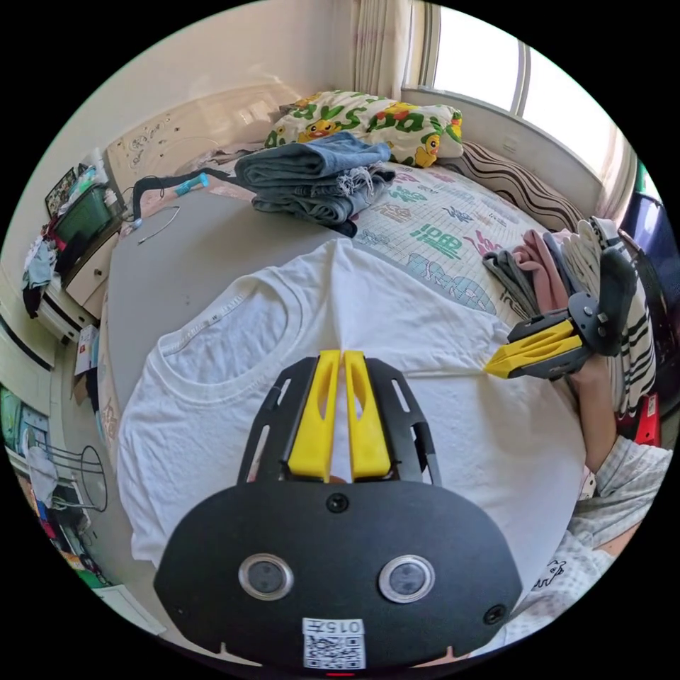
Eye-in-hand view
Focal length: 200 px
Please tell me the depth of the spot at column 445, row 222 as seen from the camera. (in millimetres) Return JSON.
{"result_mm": 361}
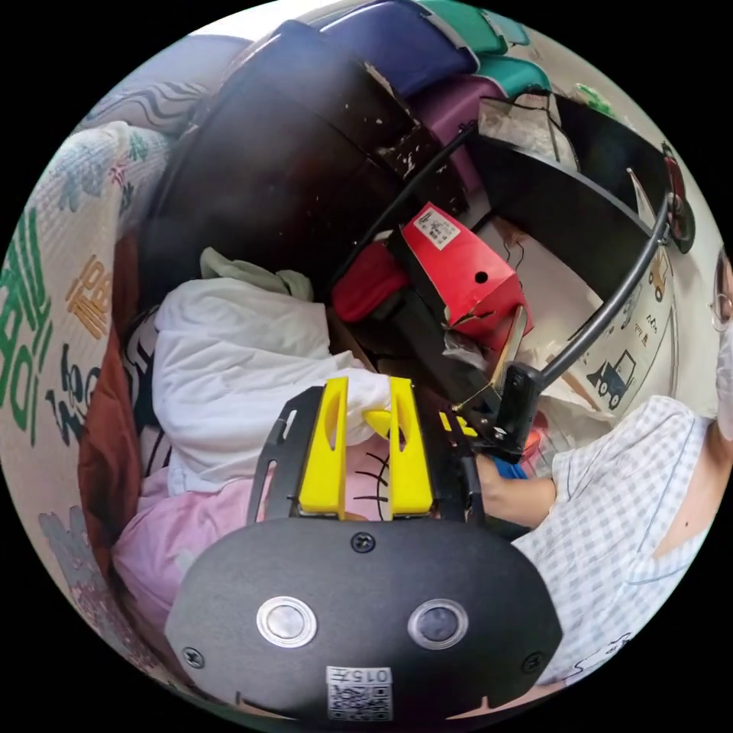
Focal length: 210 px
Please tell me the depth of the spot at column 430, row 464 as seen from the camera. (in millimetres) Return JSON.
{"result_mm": 72}
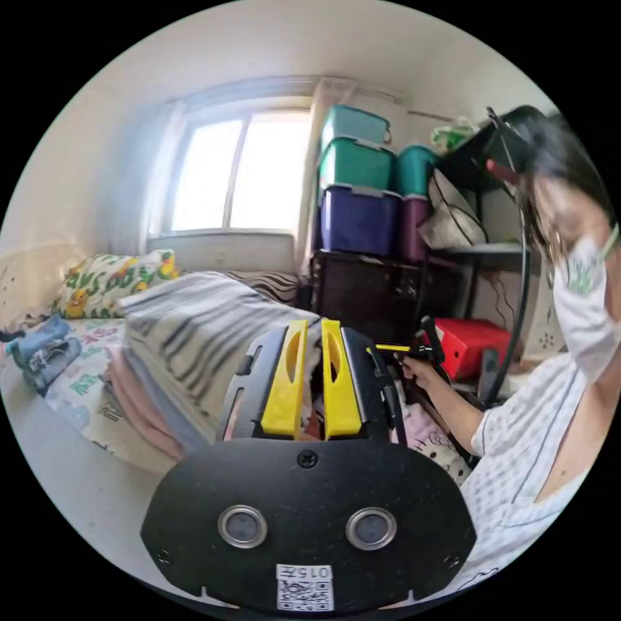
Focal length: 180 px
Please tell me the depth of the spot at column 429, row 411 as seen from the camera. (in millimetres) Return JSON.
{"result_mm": 353}
